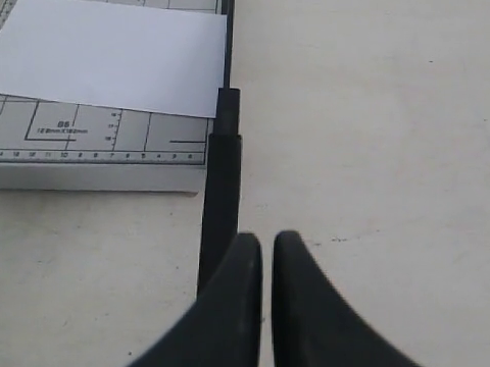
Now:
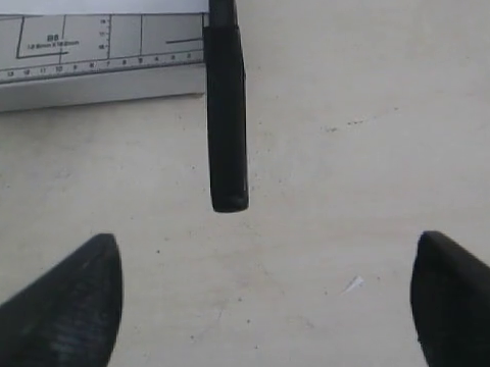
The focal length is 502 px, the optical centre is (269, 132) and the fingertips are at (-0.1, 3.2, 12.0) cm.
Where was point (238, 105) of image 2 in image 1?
[234, 211]
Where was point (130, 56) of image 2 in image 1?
[134, 150]
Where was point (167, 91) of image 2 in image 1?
[164, 187]
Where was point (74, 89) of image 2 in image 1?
[74, 175]
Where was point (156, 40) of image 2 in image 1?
[161, 138]
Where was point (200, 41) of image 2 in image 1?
[202, 144]
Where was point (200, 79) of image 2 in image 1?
[198, 179]
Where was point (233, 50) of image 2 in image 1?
[234, 158]
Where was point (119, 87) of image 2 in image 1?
[119, 178]
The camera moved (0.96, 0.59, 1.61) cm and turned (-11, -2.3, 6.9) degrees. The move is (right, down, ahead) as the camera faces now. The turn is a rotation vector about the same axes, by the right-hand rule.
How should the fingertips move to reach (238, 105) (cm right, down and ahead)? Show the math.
Match in image 1: (234, 211)
Lens distortion: small
Without the rotation = (234, 211) rotated by (11, 2.3, -6.9) degrees = (258, 117)
Disparity in x = 258 - 238 = 20 px
Pixels from centre = 258 - 269 = -11 px
Depth = (focal length · move right - pixels from centre · move ahead) / disparity = (502 · 0.96 - (-11) · 1.61) / 20 = (481.92 - (-17.71)) / 20 = 499.63 / 20 = 25.0 cm
Right of the camera = (x - centre x) · depth / focal length = (238 - 269) · 25.0 / 502 = -1.5 cm
Down from the camera = (y - centre y) · depth / focal length = (105 - 132) · 25.0 / 502 = -1.3 cm
From the fingertips = (right, down, depth) - fingertips = (-1.5, -1.3, 25.0) - (-0.1, 3.2, 12.0) = (-1.4, -4.5, 13.0) cm
Between the fingers? no
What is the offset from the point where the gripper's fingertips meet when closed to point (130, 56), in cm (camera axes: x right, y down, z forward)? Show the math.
Match in image 1: (134, 150)
Lens distortion: small
Without the rotation = (134, 150) rotated by (11, 2.3, -6.9) degrees = (152, 68)
Disparity in x = 152 - 130 = 22 px
Pixels from centre = 152 - 269 = -117 px
Depth = (focal length · move right - pixels from centre · move ahead) / disparity = (502 · 0.96 - (-117) · 1.61) / 22 = (481.92 - (-188.37)) / 22 = 670.29 / 22 = 30.5 cm
Right of the camera = (x - centre x) · depth / focal length = (130 - 269) · 30.5 / 502 = -8.4 cm
Down from the camera = (y - centre y) · depth / focal length = (56 - 132) · 30.5 / 502 = -4.6 cm
From the fingertips = (right, down, depth) - fingertips = (-8.4, -4.6, 30.5) - (-0.1, 3.2, 12.0) = (-8.3, -7.8, 18.5) cm
Between the fingers? no
